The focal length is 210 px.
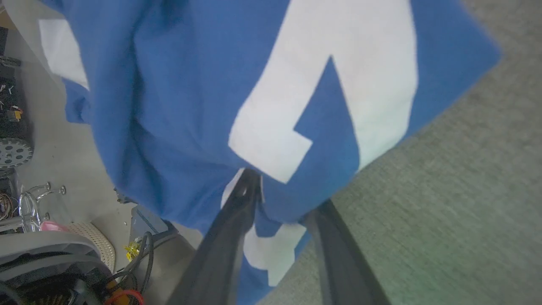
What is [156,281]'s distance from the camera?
28.4 centimetres

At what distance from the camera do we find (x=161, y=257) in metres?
0.307

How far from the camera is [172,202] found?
0.108 meters

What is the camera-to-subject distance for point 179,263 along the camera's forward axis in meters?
0.310

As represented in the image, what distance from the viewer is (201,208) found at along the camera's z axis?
0.354ft

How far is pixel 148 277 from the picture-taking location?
0.277m
